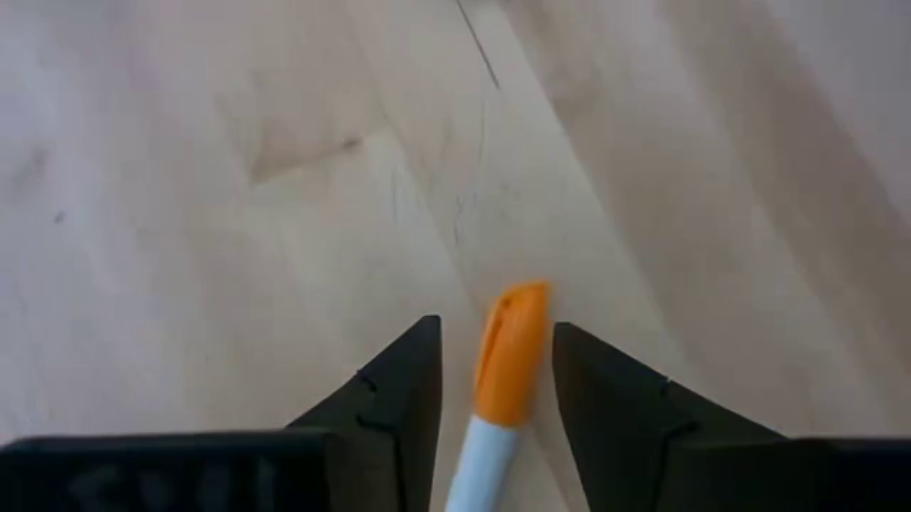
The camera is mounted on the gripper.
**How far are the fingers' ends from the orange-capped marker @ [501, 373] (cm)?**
1.4 cm

